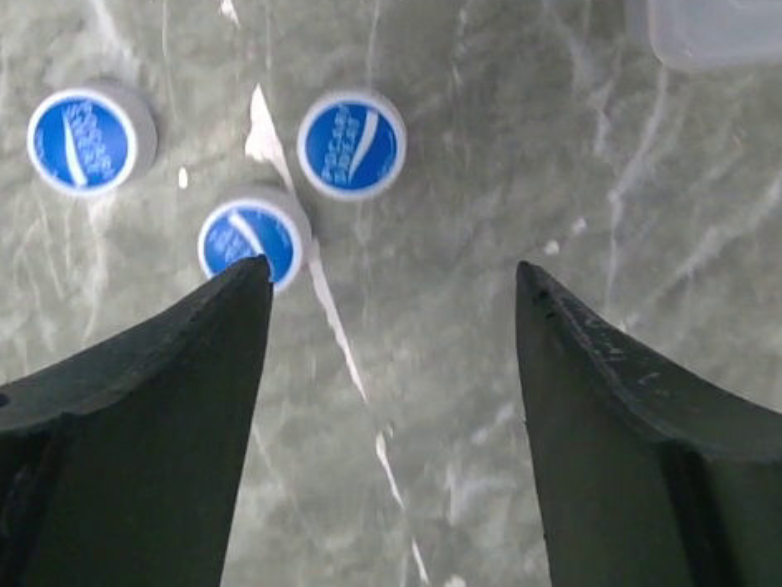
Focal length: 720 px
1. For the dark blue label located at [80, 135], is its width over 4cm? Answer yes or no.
No.
